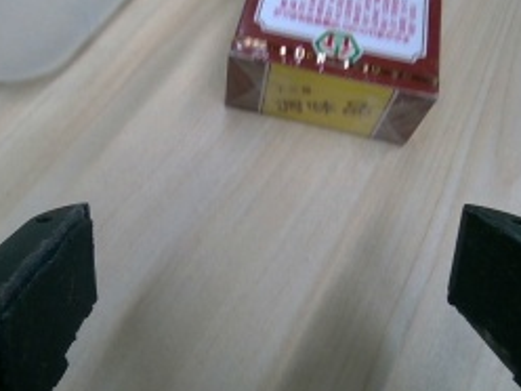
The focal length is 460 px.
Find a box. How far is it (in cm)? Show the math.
Position in the image: (332, 64)
Opposite edges: (234, 38), (437, 45)
Size in pixels = √((437 - 234)² + (45 - 38)²) = 203 px
Real size ≈ 5.9 cm
Distance from the camera = focal length × real size / size in pixels = 460 × 5.9 / 203 = 13.4 cm
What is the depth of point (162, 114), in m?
0.145
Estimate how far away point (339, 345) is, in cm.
11.7
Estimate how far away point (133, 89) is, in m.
0.149
